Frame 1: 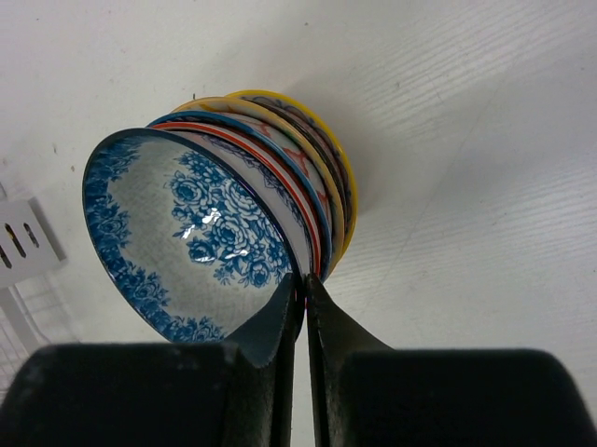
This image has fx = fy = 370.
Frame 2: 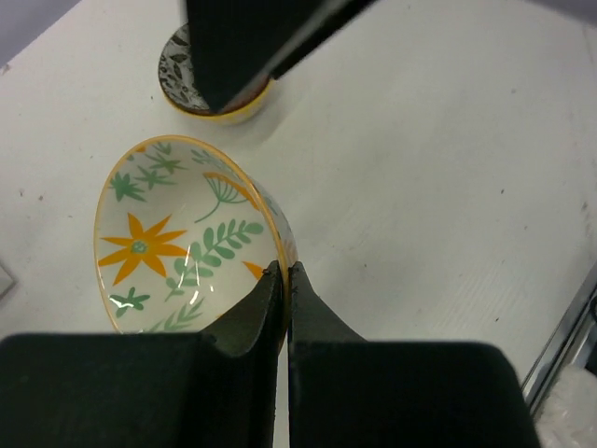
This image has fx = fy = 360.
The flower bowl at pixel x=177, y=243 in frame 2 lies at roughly 19.6 cm from the camera.
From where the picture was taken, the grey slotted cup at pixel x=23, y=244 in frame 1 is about 37.3 cm away.
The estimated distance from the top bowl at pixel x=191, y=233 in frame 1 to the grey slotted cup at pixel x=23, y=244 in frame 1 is 28.5 cm.
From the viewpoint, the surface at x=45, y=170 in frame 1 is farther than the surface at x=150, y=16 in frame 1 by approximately 10.3 cm.
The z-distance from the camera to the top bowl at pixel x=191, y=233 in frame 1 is 20.1 cm.
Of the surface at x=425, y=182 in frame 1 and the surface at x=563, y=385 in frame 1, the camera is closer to the surface at x=563, y=385 in frame 1.
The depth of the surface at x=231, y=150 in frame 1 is 13.6 cm.
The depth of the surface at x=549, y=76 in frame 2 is 37.9 cm.
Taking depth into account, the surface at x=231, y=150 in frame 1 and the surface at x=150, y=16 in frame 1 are 20.6 cm apart.
